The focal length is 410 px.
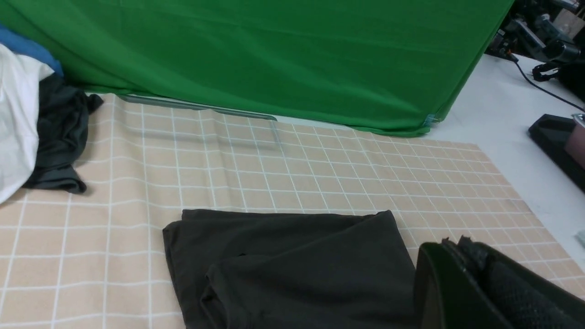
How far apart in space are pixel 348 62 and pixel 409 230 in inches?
13.11

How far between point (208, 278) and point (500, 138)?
3.135 feet

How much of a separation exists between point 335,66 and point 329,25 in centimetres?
8.6

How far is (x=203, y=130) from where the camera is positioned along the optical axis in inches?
28.13

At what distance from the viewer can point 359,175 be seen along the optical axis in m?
0.784

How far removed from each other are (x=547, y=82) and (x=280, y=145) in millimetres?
1478

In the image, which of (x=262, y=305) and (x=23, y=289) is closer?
(x=23, y=289)

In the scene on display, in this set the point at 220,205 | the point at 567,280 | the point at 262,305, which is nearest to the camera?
the point at 262,305

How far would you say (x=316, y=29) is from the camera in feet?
2.370

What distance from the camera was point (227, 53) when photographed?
71.2 centimetres

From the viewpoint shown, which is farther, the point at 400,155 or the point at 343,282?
the point at 400,155

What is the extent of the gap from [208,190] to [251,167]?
0.323 feet

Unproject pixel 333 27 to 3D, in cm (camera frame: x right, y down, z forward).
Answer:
(7.0, -25.0, 72.9)

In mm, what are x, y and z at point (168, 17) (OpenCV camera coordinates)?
(-195, -237, 644)

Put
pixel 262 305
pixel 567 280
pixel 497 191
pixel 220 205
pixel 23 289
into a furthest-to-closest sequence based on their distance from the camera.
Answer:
1. pixel 497 191
2. pixel 567 280
3. pixel 220 205
4. pixel 262 305
5. pixel 23 289

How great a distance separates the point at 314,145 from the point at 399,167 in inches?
7.45

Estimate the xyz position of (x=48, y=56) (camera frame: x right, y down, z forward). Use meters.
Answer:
(-0.351, -0.162, 0.594)

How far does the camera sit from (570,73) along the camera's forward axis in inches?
66.25

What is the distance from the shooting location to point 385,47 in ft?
2.594

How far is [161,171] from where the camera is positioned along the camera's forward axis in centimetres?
61.4

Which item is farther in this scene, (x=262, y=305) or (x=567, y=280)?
(x=567, y=280)

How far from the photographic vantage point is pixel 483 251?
0.107 meters

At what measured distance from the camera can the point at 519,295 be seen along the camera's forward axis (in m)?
0.090
